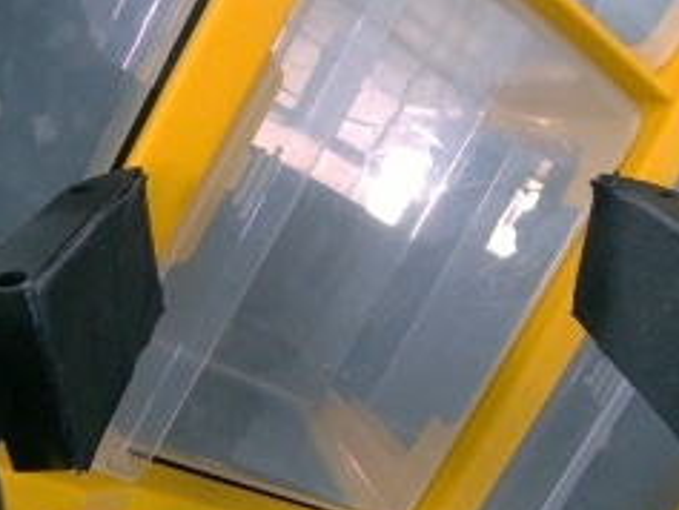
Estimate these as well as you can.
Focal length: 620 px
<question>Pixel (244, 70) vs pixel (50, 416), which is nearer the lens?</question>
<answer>pixel (50, 416)</answer>
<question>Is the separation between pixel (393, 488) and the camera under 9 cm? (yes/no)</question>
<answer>no</answer>
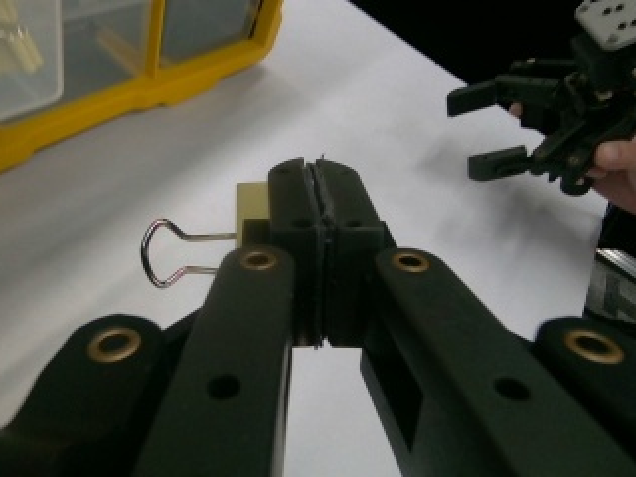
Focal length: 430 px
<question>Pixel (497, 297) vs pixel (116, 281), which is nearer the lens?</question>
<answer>pixel (116, 281)</answer>
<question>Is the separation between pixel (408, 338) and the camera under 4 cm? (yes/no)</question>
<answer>no</answer>
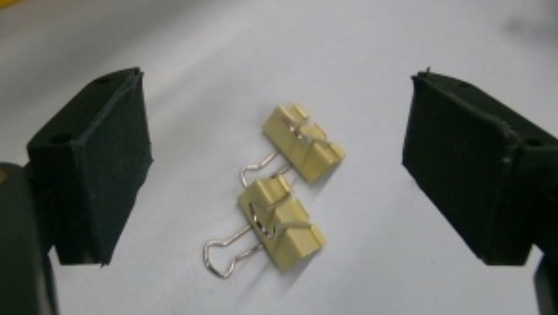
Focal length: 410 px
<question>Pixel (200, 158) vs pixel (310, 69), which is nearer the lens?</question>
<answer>pixel (200, 158)</answer>
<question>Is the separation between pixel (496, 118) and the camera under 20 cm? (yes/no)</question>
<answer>yes</answer>
